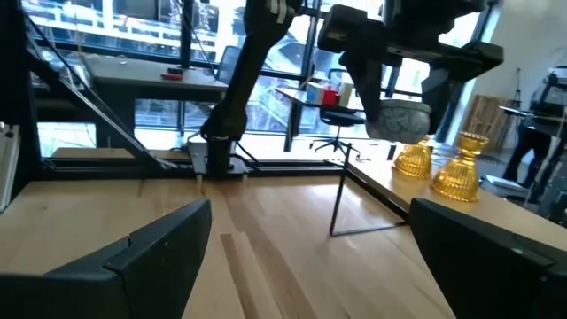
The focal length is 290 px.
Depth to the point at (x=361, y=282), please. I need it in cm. 44 cm
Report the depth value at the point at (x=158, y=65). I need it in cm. 132 cm
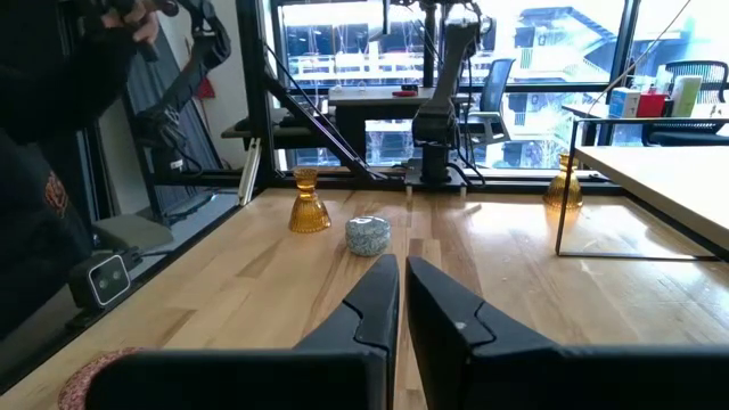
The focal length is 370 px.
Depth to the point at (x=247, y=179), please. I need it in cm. 74 cm
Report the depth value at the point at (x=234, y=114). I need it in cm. 361 cm
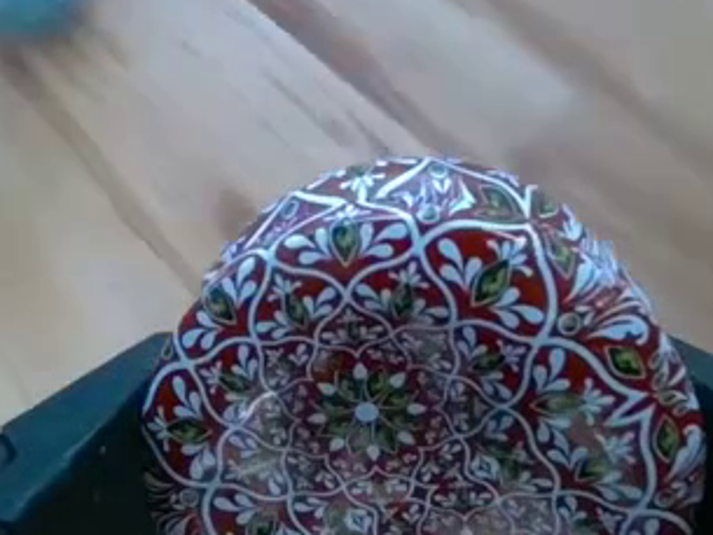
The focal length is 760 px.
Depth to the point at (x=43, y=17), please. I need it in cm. 33 cm
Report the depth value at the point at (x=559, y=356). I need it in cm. 8 cm
